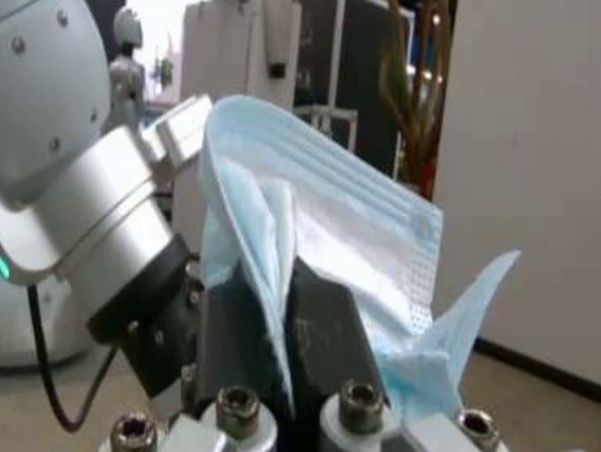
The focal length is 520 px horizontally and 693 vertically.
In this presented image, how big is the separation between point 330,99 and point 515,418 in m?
1.76

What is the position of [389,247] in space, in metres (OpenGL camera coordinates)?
(0.027, -0.005, -0.168)

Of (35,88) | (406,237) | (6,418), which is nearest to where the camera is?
(406,237)

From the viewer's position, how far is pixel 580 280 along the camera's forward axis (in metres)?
1.94

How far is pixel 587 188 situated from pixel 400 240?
199.8 cm

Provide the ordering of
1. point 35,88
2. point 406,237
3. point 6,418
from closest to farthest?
point 406,237 < point 35,88 < point 6,418

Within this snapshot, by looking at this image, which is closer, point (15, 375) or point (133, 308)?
point (133, 308)

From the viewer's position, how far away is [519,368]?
2.08m

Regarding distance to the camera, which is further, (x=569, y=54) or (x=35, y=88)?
(x=569, y=54)

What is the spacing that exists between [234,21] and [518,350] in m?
1.48

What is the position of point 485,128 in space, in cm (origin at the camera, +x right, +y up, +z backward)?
(71.6, 28.3, -220.3)

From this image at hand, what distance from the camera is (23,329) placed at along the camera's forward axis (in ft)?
4.32

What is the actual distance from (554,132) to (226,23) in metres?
1.29

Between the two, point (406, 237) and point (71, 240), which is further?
point (71, 240)

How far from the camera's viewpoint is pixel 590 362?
1904 mm

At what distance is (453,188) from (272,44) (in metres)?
0.88

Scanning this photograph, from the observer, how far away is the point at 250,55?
84.08 inches

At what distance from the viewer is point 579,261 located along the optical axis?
6.373 ft

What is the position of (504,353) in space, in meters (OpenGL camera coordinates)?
(0.775, -0.373, -2.112)

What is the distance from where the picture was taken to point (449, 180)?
7.576 ft

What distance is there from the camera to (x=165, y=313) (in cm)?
27.6

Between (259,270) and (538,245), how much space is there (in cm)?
211.0

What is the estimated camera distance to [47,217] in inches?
10.00
